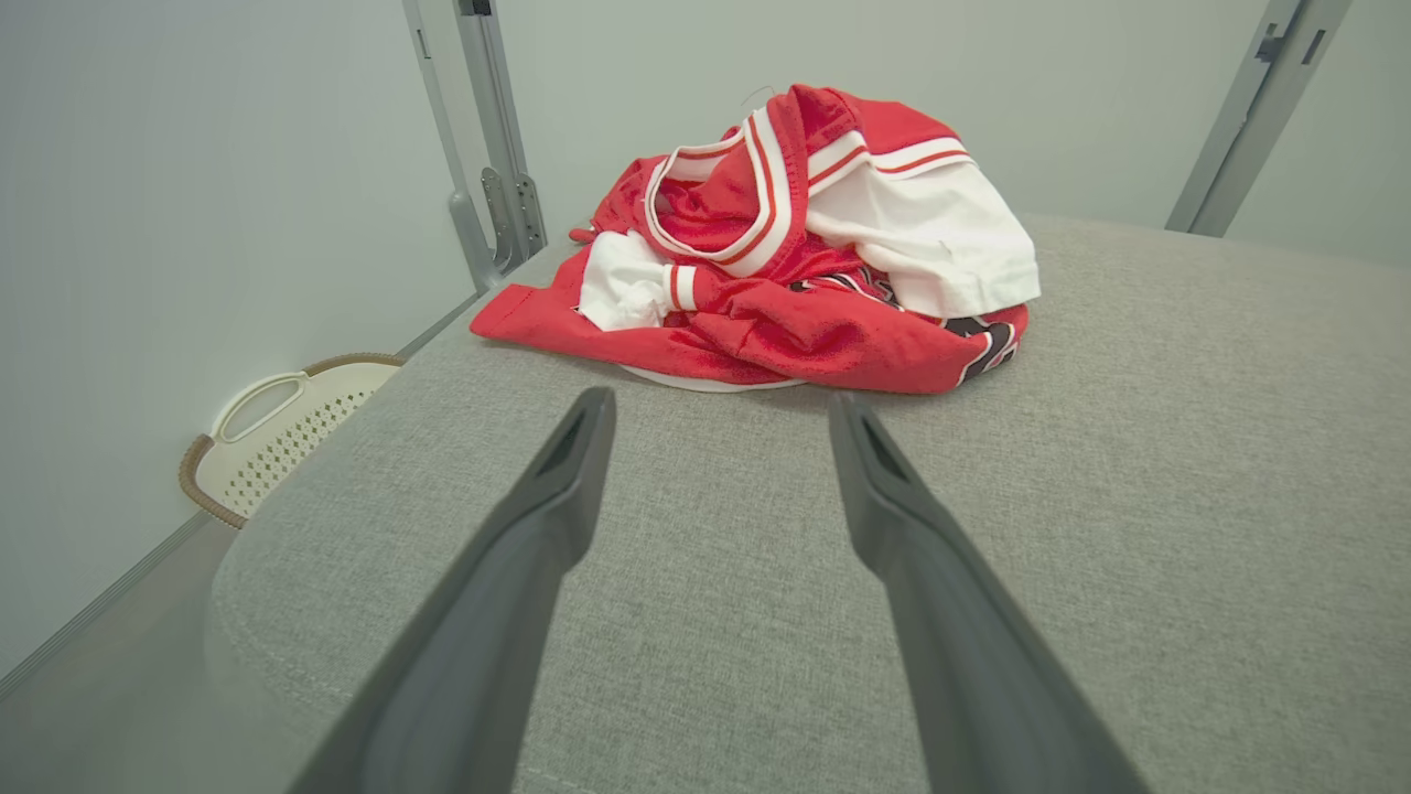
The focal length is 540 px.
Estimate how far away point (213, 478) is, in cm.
51.4
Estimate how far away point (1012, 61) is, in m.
0.61
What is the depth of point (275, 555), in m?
0.21
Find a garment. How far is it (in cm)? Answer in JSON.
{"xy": [805, 254], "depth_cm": 26.4}
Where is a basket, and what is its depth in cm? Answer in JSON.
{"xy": [281, 424], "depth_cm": 58.0}
